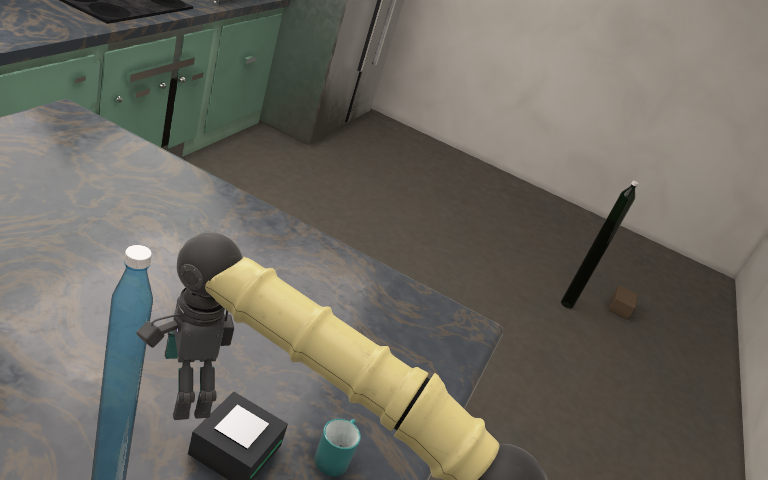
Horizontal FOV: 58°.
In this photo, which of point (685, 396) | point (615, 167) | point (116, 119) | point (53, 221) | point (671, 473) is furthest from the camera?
point (615, 167)

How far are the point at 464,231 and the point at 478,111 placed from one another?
1.320 meters

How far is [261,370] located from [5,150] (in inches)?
44.22

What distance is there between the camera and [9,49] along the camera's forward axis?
2.649 m

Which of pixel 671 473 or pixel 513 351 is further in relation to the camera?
pixel 513 351

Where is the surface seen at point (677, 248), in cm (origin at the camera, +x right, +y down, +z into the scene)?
(218.2, 6.3, 512.8)

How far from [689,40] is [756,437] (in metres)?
2.586

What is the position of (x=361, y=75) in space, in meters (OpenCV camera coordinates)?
(-0.165, -1.207, 5.062)

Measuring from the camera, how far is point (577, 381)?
3.487m

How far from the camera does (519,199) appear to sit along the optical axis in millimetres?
5083

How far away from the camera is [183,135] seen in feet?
13.183

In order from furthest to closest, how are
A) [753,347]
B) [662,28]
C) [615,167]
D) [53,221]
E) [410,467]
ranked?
1. [615,167]
2. [662,28]
3. [753,347]
4. [53,221]
5. [410,467]

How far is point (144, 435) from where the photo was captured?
141.2cm

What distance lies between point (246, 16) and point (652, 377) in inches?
120.96

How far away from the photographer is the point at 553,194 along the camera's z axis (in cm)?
534.4

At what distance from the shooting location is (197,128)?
13.612ft

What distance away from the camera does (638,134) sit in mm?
4924

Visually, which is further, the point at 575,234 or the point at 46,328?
the point at 575,234

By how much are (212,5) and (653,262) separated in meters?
3.375

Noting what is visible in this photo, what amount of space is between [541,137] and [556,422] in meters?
2.625

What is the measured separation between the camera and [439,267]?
13.084 ft

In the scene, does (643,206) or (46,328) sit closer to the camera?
(46,328)

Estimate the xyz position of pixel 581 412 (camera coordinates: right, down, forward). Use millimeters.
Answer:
(944, 825, 3297)
